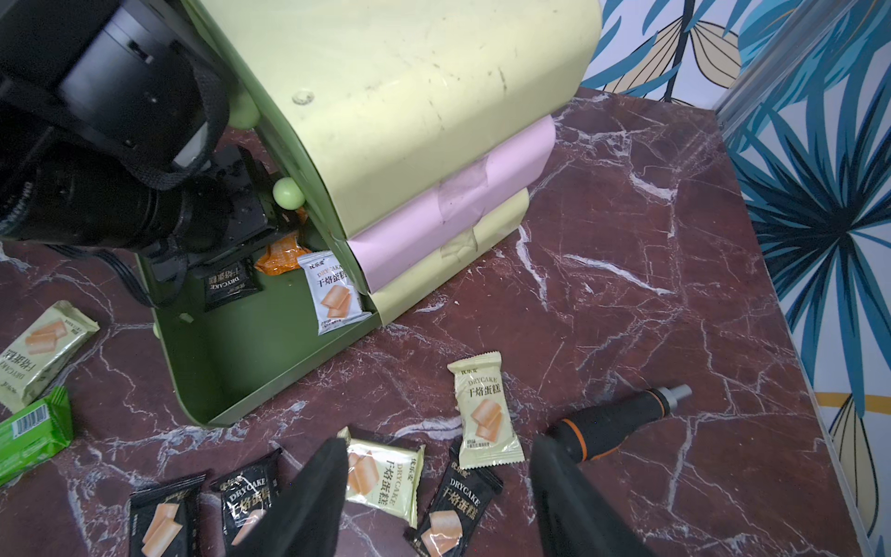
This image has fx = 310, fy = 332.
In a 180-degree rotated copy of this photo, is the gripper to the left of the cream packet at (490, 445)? no
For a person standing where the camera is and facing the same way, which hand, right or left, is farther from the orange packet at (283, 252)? right
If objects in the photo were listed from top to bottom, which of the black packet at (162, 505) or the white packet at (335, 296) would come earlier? the white packet
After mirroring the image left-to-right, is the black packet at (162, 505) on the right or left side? right
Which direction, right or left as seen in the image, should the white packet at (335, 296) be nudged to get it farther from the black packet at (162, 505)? right
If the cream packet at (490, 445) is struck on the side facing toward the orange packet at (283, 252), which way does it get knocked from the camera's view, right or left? right
